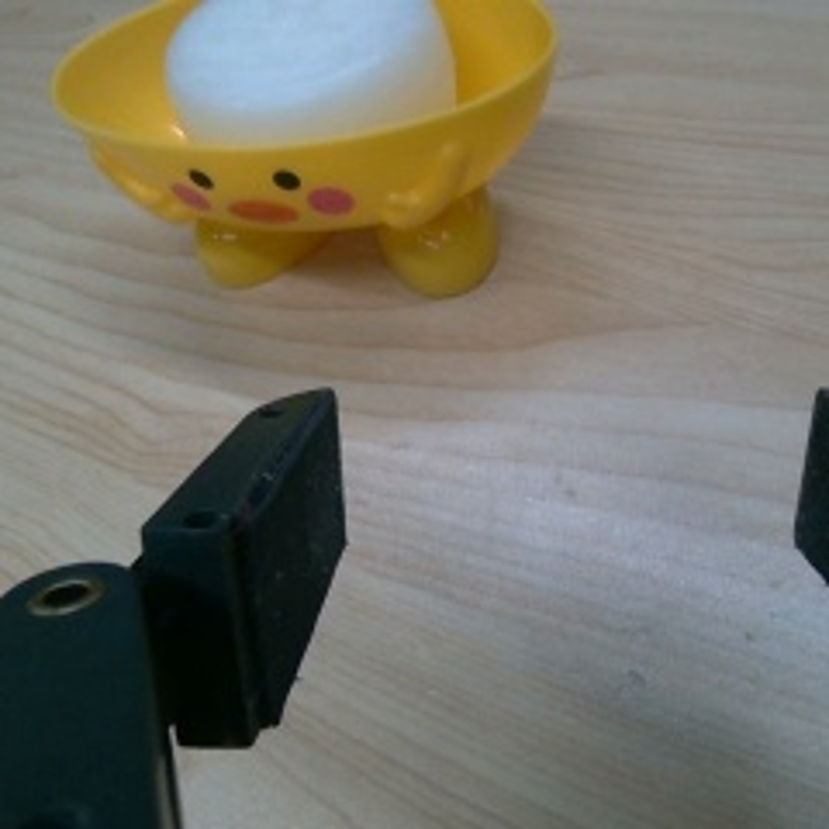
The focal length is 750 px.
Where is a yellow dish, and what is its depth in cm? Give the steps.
Location: (395, 181)
Endpoints: (91, 148), (519, 148)
Apparent span = 519 - 91 = 428 px
Real span ≈ 9.9 cm
Distance = focal length × real span / apparent span = 750 × 9.9 / 428 = 17.3 cm
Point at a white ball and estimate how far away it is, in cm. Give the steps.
Location: (288, 70)
Endpoints: (167, 72), (454, 72)
Apparent span = 454 - 167 = 287 px
Real span ≈ 6.4 cm
Distance = focal length × real span / apparent span = 750 × 6.4 / 287 = 16.7 cm
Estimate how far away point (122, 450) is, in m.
0.188
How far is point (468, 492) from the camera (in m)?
0.167
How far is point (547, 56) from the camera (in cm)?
15.9
